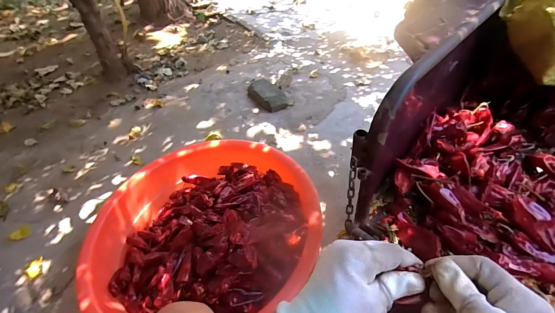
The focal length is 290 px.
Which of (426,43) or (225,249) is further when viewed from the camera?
(225,249)

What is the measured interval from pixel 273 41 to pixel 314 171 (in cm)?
112.6

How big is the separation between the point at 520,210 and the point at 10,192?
153.1 centimetres

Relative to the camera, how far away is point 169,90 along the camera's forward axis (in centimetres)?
152.8

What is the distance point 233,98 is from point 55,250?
91.3 centimetres

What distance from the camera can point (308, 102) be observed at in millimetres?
1365

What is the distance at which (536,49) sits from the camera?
0.48 metres

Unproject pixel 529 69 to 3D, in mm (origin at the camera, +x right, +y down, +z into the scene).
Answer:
(447, -155, 507)

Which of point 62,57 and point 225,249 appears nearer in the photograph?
point 225,249

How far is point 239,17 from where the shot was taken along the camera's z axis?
6.830 feet

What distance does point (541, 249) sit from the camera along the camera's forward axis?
37.4cm

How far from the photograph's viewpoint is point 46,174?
116.4cm

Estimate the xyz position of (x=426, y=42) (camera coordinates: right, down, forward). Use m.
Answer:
(0.199, -0.152, 0.381)

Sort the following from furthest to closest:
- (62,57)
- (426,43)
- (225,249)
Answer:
(62,57) > (225,249) > (426,43)

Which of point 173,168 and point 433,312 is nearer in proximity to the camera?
point 433,312

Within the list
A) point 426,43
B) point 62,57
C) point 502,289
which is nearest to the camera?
point 502,289

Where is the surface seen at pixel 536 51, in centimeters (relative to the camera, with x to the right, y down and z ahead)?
(43.9, -17.7, 48.4)

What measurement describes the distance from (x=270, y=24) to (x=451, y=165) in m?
1.89

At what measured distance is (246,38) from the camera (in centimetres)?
189.2

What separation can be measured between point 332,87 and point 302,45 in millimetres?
528

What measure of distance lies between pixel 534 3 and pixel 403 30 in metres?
0.24

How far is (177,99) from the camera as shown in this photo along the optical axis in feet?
4.77

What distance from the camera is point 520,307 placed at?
8.32 inches
